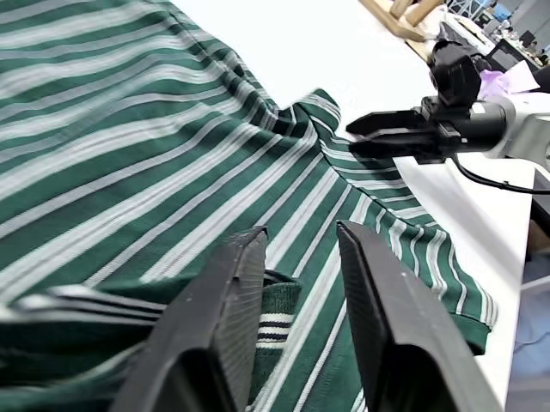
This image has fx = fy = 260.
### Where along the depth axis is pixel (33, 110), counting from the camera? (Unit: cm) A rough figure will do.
14 cm

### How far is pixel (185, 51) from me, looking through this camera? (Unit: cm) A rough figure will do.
23 cm

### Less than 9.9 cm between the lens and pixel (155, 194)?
No

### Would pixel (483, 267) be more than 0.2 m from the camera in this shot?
Yes

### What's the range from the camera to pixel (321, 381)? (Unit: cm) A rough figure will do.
14 cm

